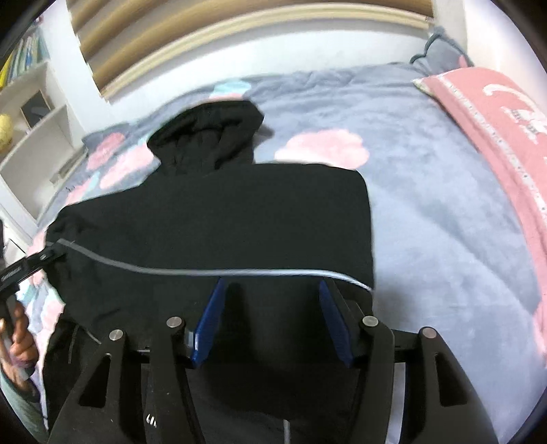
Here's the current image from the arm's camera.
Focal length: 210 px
By my estimate, the spot at pixel (413, 263) is 0.19 metres from the camera.
In the real scene, the spot at pixel (410, 249) and the spot at pixel (413, 263) are separated by 0.02 metres, point to point.
The spot at pixel (178, 140) is more remote from the camera than the spot at pixel (438, 328) by 0.29 metres.
In this image, the depth of the spot at pixel (397, 299) is roughly 0.17 metres.
Looking at the spot at pixel (220, 103) and the spot at pixel (278, 45), the camera sits closer to the spot at pixel (220, 103).
The vector from the spot at pixel (397, 299) to the spot at pixel (220, 103) has a length of 0.46 metres.
